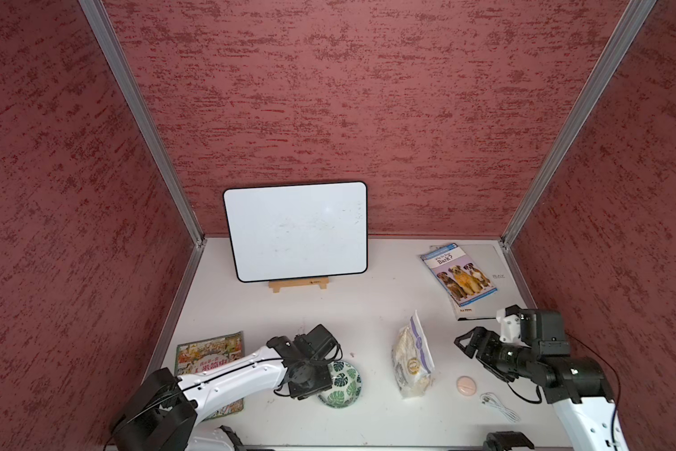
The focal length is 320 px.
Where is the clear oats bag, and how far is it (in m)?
(414, 365), 0.767 m
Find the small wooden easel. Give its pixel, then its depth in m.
(323, 282), 1.069 m
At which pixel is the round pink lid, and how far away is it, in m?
(466, 385), 0.871 m
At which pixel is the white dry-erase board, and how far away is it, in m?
(283, 232), 0.975 m
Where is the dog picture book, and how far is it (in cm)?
(467, 285), 106.4 cm
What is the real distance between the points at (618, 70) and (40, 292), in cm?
135.7
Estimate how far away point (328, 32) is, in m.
0.757
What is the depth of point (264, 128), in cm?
94.0
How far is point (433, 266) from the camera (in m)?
1.118
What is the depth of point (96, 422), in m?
0.752
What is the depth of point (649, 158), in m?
0.707
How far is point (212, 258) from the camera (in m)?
1.185
